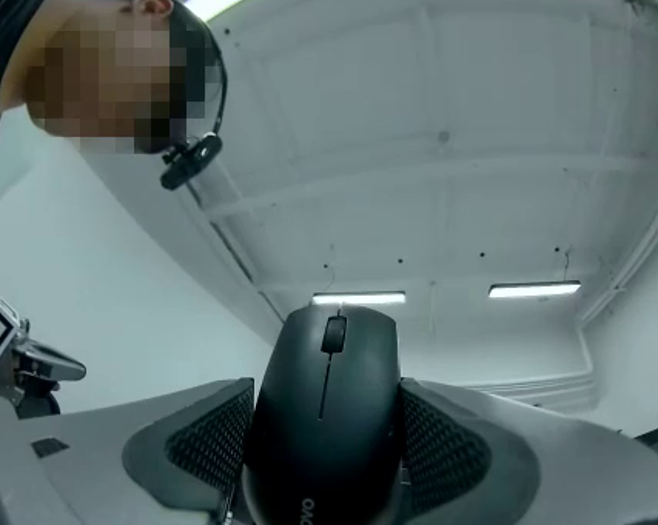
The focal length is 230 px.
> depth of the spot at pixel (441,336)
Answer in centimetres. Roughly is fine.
It's 354 centimetres away.
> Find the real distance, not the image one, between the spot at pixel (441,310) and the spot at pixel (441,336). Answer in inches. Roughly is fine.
Somewhere around 17 inches.
